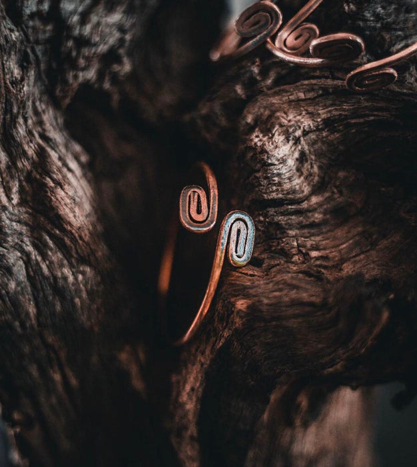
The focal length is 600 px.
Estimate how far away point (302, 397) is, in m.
0.222
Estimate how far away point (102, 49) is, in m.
0.232
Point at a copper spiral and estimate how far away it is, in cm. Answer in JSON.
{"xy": [202, 223], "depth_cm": 20.8}
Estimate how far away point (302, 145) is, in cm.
21.8
